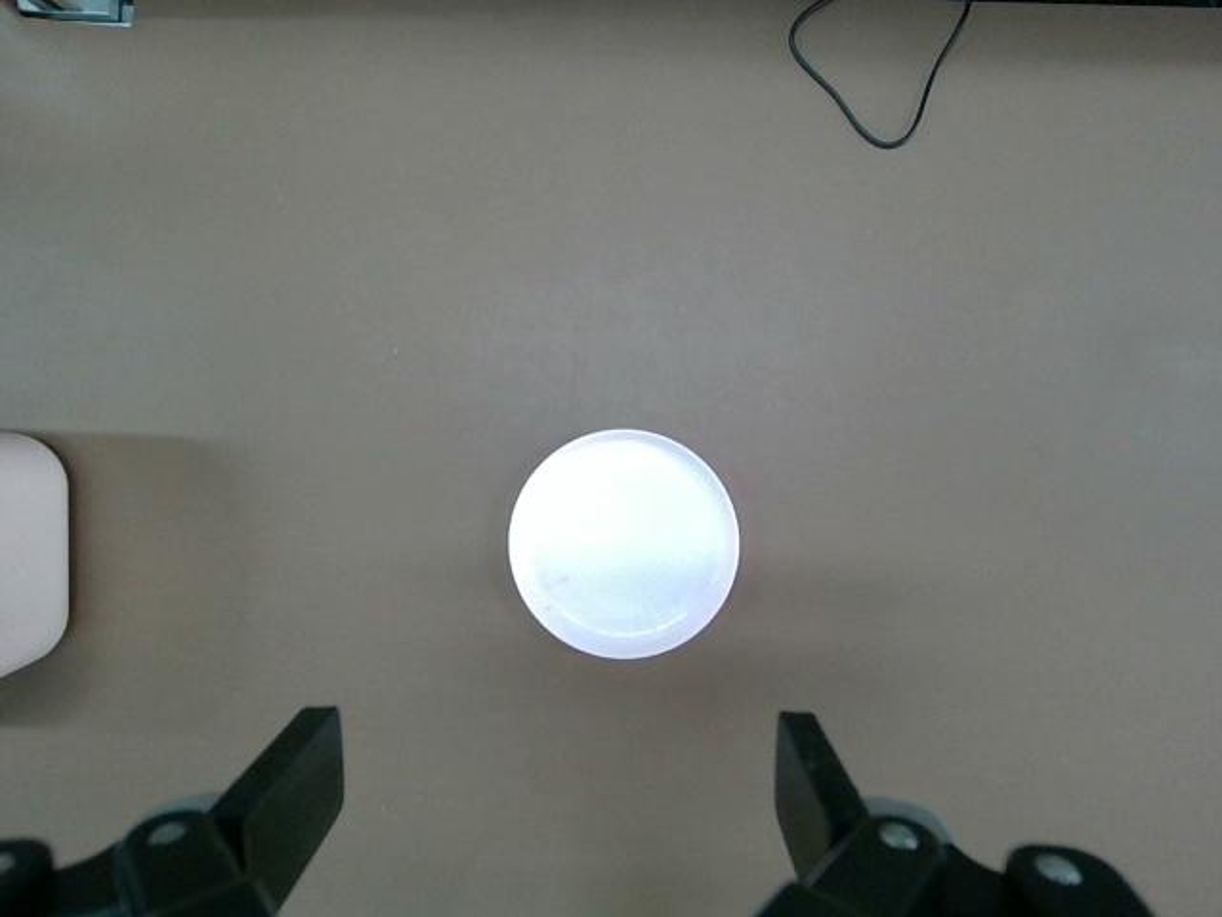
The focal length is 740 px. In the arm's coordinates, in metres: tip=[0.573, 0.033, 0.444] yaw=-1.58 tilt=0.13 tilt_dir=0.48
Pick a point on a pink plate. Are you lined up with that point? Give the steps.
Pink plate: at (623, 543)
Going straight down, the gripper lands at: (630, 531)
Gap right in the image ≈ -0.006 m
Gap up in the image ≈ -0.010 m
Image right, in the arm's axes = (cos(yaw), sin(yaw)) = (cos(-1.58), sin(-1.58)) = (-0.009, -1.000)
Image up, in the arm's axes = (-sin(yaw), cos(yaw)) = (1.000, -0.009)
Move = gap right × image right + gap up × image up = -0.006 × (-0.009, -1.000) + (-0.010) × (1.000, -0.009) = (-0.010, 0.006) m
New position = tip + move = (0.573, 0.033) + (-0.010, 0.006) = (0.563, 0.039) m
Distance to move = √((-0.010)² + 0.006²) = 0.012 m
Lined up (within 0.02 m)? 0.012 < 0.02, so yes
